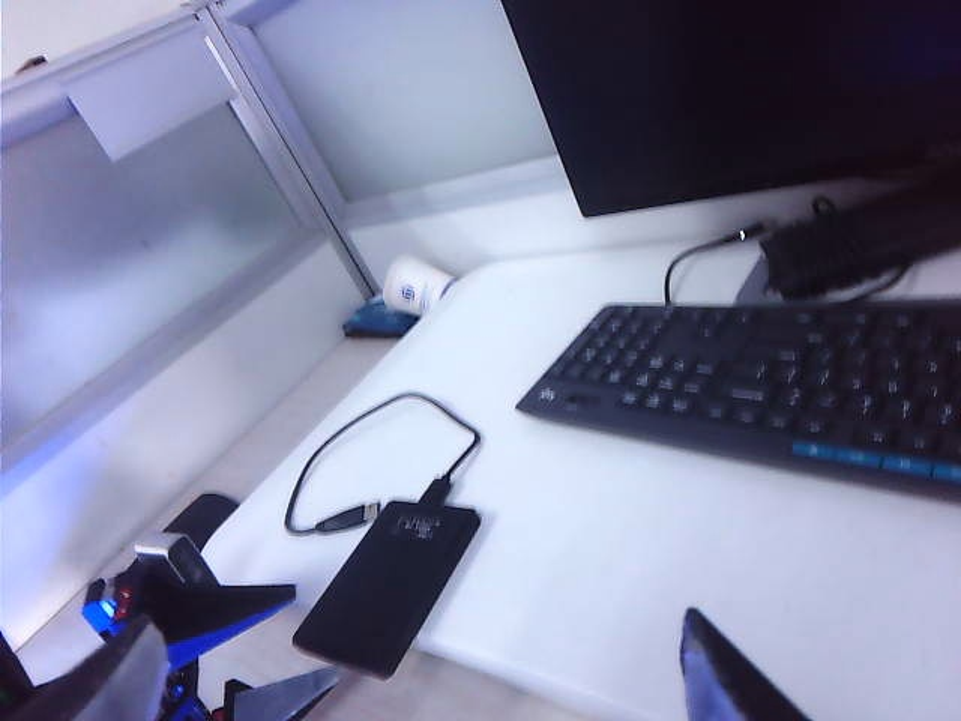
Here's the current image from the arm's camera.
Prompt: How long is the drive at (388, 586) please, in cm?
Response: 11.8

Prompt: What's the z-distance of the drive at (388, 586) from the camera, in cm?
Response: 43.0

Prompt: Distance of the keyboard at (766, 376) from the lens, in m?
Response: 0.426

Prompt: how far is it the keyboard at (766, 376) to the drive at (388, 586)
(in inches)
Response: 10.6

